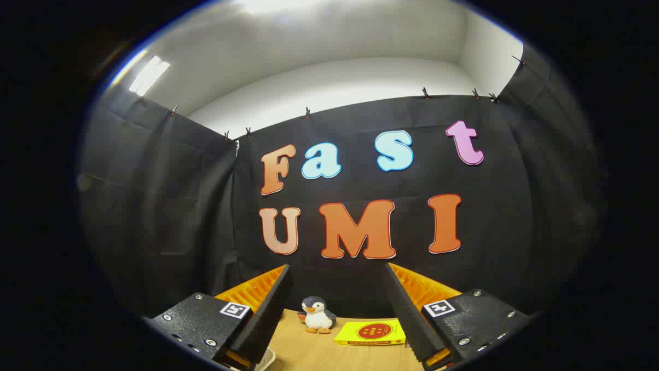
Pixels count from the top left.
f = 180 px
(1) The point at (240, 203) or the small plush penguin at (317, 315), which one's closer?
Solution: The small plush penguin at (317, 315).
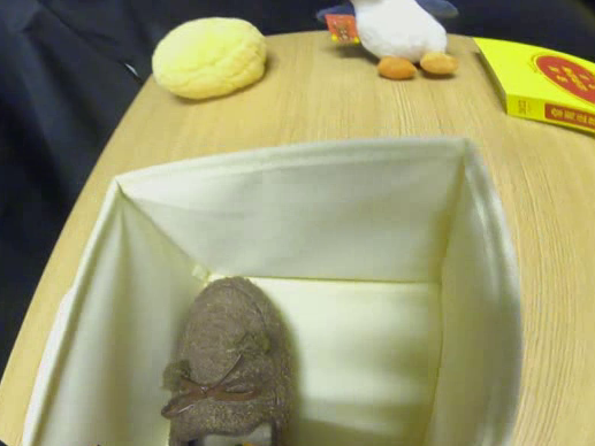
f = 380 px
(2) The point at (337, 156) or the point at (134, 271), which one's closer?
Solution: The point at (337, 156).
